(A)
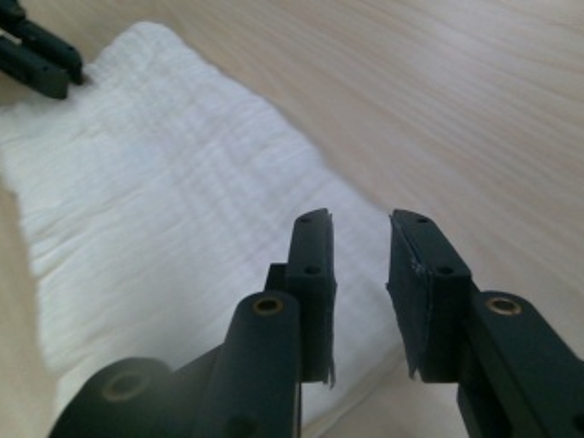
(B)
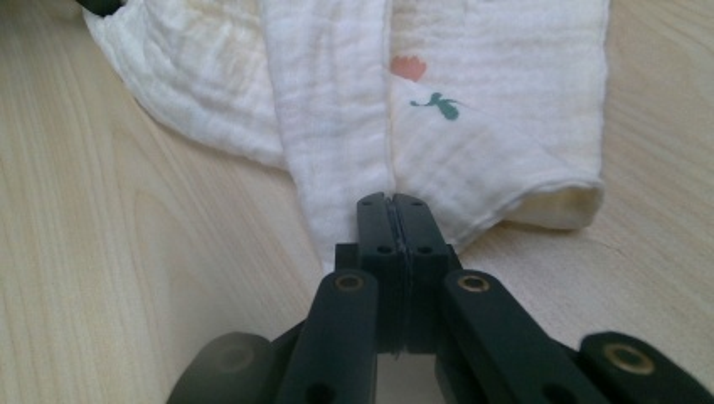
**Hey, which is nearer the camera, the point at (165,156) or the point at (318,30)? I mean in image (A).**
the point at (165,156)

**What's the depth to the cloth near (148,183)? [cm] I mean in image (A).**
about 21.8 centimetres

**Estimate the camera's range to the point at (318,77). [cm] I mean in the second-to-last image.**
about 23.7 centimetres

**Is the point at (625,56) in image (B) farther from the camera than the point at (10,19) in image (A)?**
no

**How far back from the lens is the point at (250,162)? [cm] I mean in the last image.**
about 14.0 centimetres

